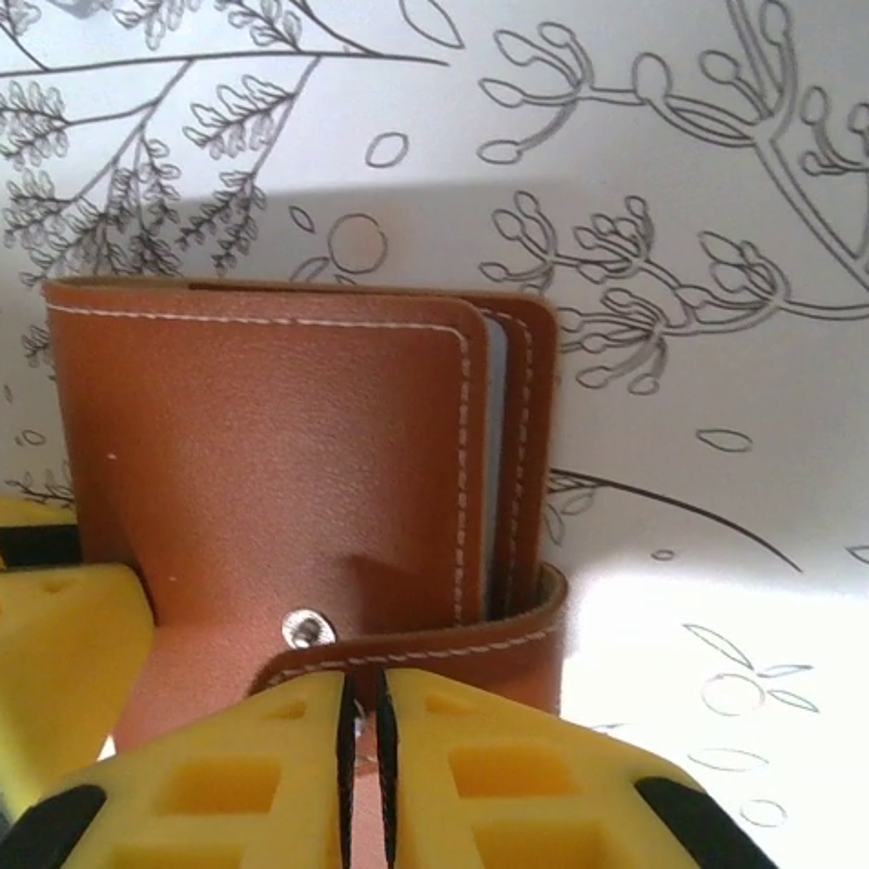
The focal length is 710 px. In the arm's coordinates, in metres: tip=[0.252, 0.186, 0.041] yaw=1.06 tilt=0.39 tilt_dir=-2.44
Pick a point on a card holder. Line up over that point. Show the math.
Card holder: pixel (312, 463)
Spot straight below the gripper: (385, 666)
Error right in the picture ≈ -0.012 m
Error up in the picture ≈ 0.028 m
Picture right, in the arm's axes = (cos(yaw), sin(yaw)) = (cos(1.06), sin(1.06)) = (0.489, 0.872)
Picture up, in the arm's axes = (-sin(yaw), cos(yaw)) = (-0.872, 0.489)
Move = error right × picture right + error up × picture up = -0.012 × (0.489, 0.872) + 0.028 × (-0.872, 0.489) = (-0.030, 0.003) m
Goal = tip + move = (0.252, 0.186) + (-0.030, 0.003) = (0.222, 0.189) m
Distance to move = √((-0.030)² + 0.003²) = 0.030 m
Already lined up (within 0.02 m)? 0.030 ≥ 0.02, so no
